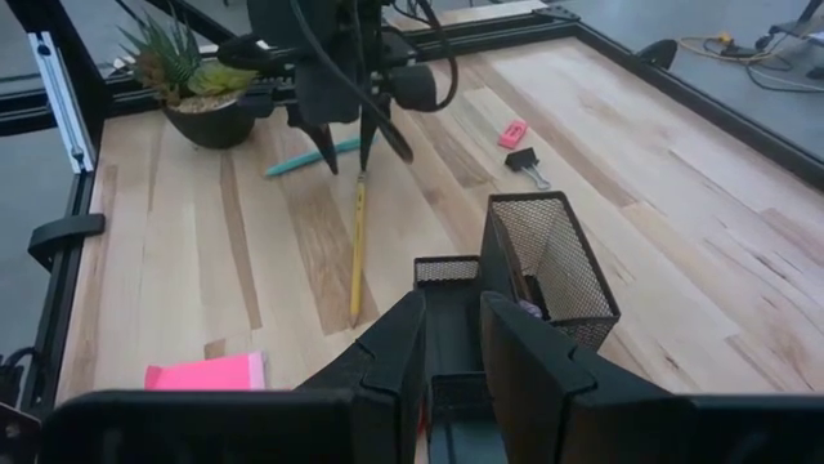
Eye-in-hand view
(1) Viewing this photo on a small screen that starts at the top and scrolls down, which of the teal pen at (296, 163) or the yellow pencil at (357, 251) comes into view first?
Solution: the teal pen
(2) If pixels are streamed from the bottom row upward, does the teal pen at (296, 163) arrive after the yellow pencil at (357, 251)?
Solution: yes
